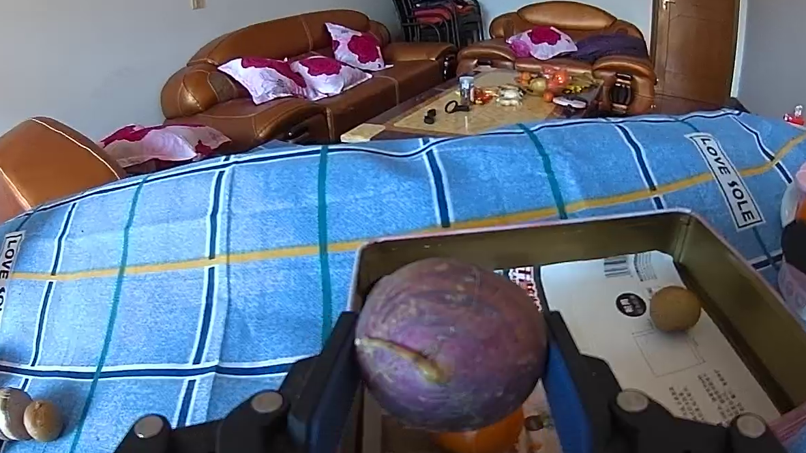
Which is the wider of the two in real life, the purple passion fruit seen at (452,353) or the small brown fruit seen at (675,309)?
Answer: the purple passion fruit
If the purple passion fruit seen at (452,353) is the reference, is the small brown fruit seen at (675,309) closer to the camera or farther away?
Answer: farther
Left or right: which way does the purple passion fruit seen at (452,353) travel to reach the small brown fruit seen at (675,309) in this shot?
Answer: right
